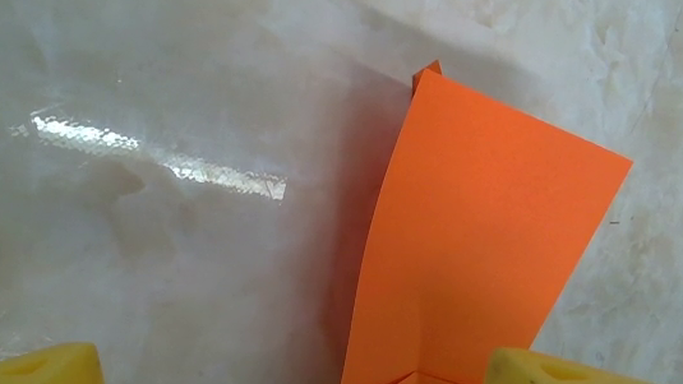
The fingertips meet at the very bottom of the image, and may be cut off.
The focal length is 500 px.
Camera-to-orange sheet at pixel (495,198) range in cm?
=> 14.9 centimeters.
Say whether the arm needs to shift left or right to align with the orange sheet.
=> Right.
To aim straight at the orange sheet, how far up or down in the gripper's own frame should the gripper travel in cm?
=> Up 0.3 centimeters.
